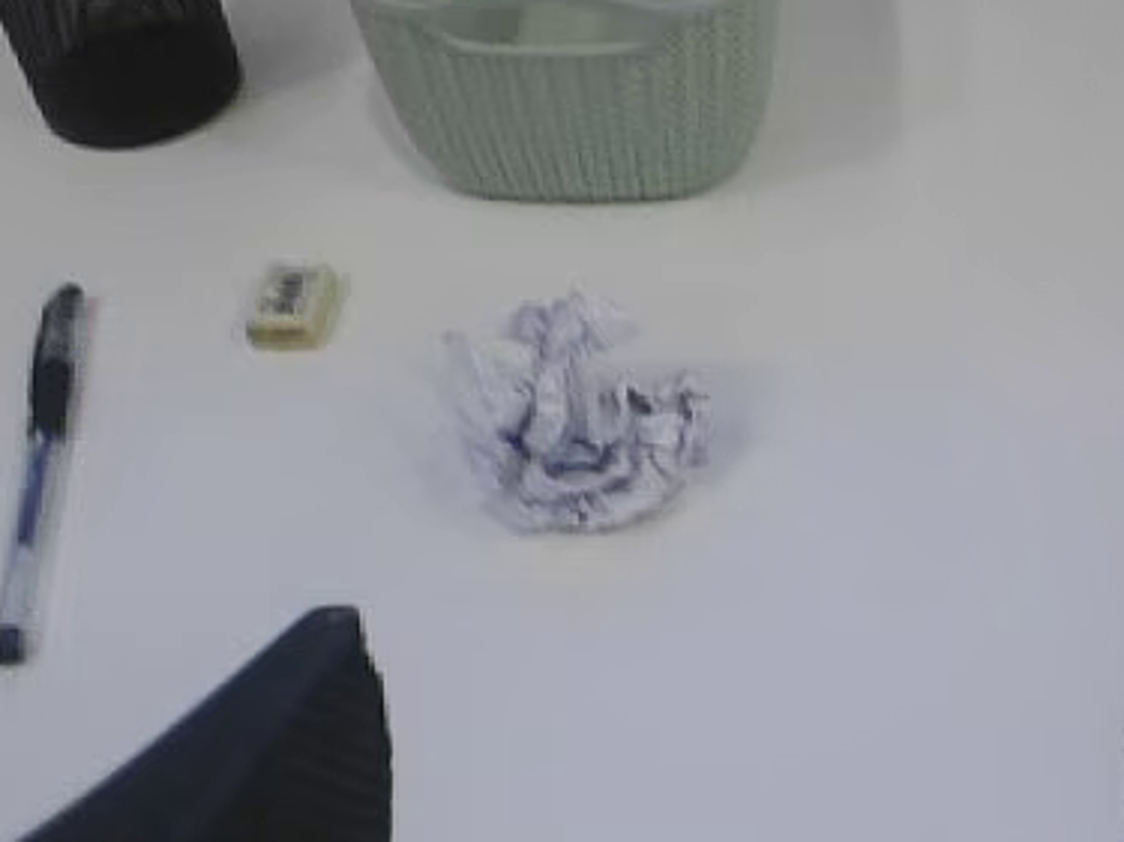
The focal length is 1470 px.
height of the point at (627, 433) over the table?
It's 1.2 inches up.
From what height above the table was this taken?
The camera is at 14.0 inches.
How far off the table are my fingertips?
The drop is 10.0 inches.
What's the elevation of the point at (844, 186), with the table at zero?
It's 0.0 inches up.
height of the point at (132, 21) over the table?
Its height is 2.1 inches.
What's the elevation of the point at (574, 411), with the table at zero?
Its height is 1.5 inches.
